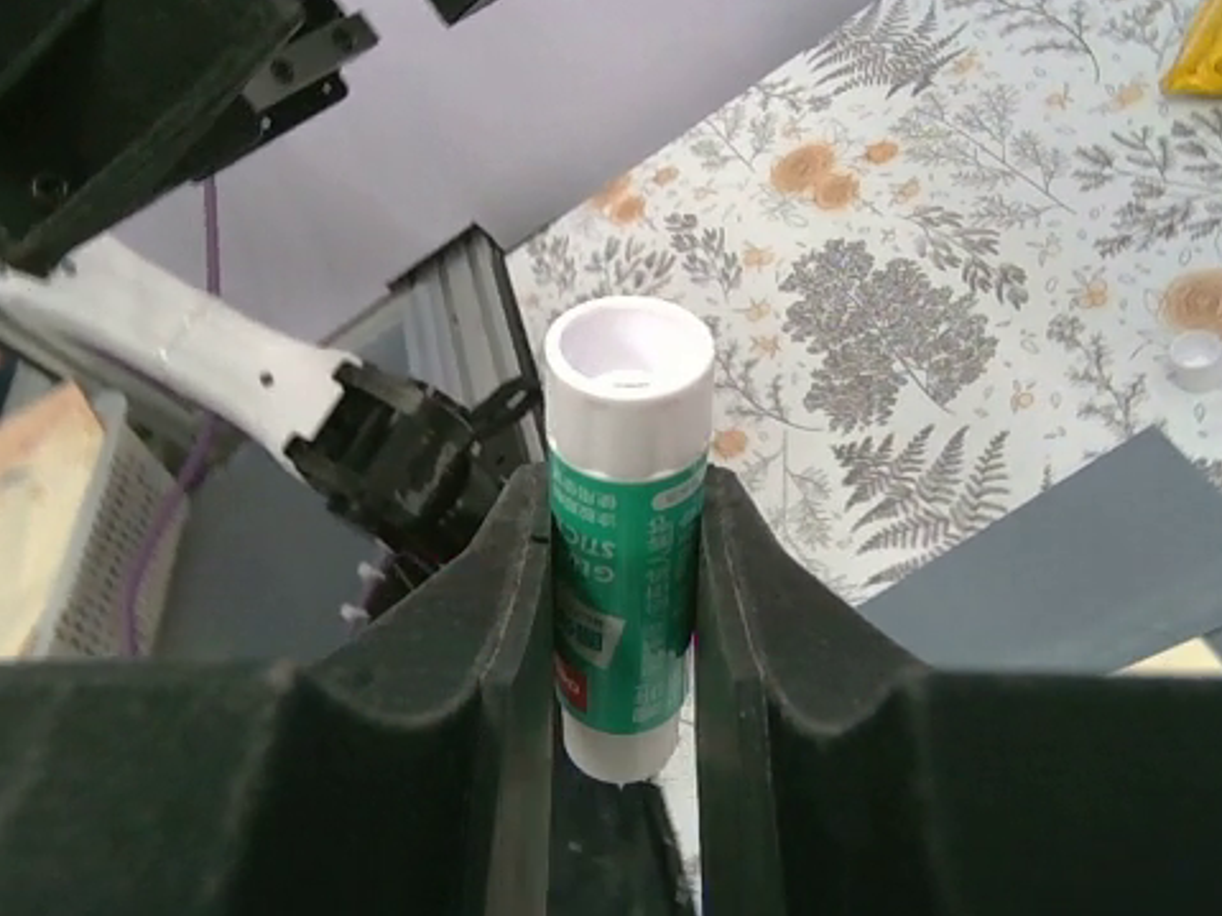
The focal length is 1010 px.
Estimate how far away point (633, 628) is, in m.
0.119
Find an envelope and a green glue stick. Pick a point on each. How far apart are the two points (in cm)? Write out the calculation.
Envelope: at (1128, 565), depth ≈ 41.8 cm
Green glue stick: at (628, 361), depth ≈ 11.2 cm
Gap across the image ≈ 22.2 cm
Depth gap = 41.8 - 11.2 = 30.6 cm
Distance = sqrt(gap across the image^2 + depth gap^2) = sqrt(22.2^2 + 30.6^2) = 37.8 cm
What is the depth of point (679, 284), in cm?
66.9
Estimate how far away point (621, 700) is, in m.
0.123
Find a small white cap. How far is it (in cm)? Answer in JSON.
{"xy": [1200, 361], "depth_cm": 43.6}
